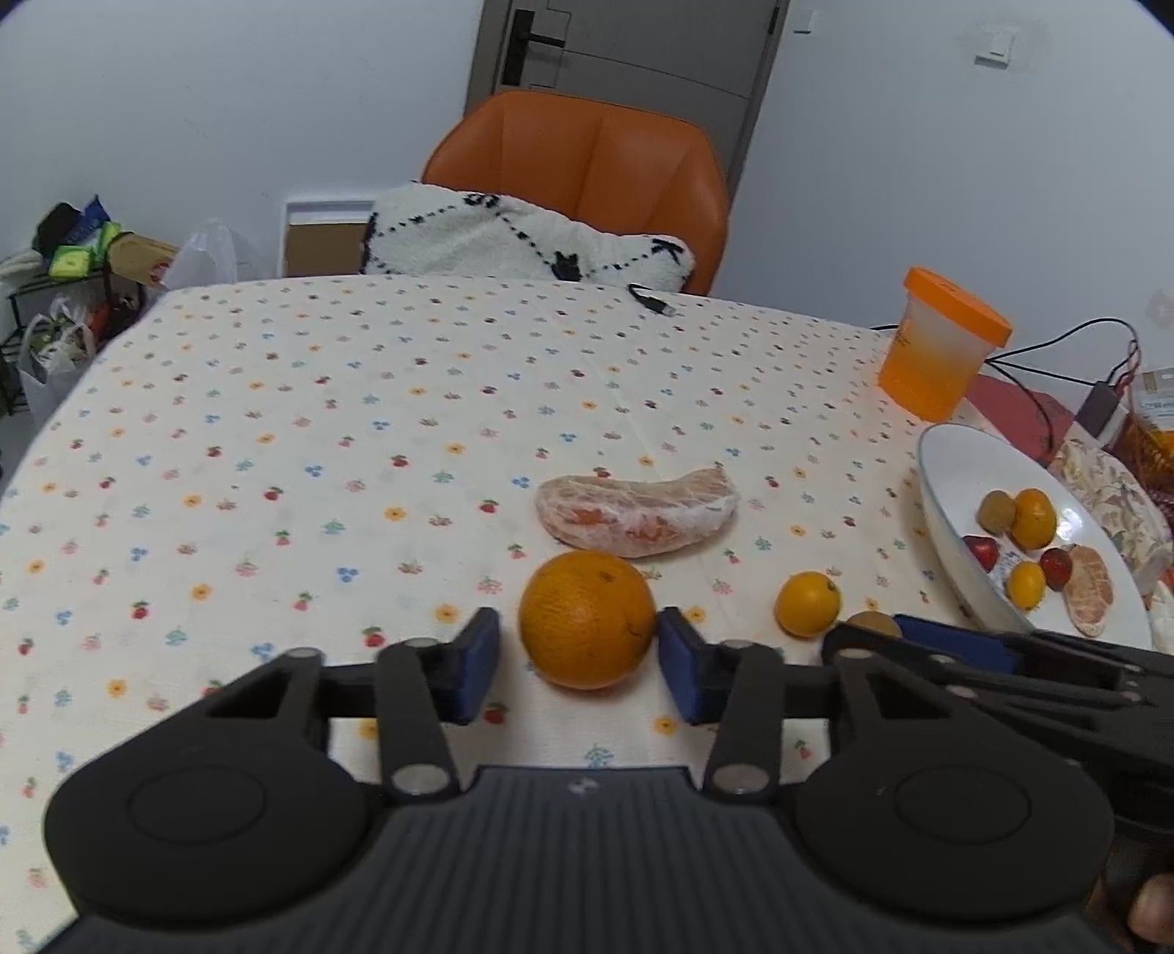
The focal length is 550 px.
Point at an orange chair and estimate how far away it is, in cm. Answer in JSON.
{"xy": [588, 173], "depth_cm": 76.9}
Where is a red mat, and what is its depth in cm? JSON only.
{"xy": [1027, 411], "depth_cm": 50.2}
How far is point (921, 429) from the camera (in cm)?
36.4
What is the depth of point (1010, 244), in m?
0.71
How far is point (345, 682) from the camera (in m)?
0.10
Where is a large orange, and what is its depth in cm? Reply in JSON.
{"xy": [588, 620], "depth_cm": 13.9}
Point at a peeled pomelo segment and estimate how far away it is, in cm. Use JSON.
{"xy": [637, 511], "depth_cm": 19.6}
